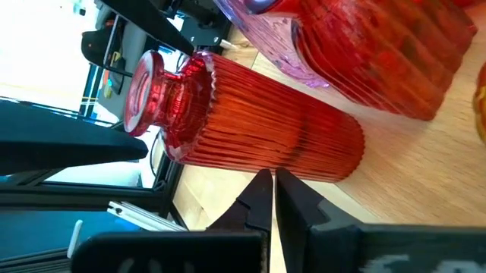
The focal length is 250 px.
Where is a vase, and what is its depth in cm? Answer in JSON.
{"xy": [240, 123], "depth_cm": 11.7}
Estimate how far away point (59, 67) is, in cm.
207.9
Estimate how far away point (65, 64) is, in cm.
209.6
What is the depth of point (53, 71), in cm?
206.2
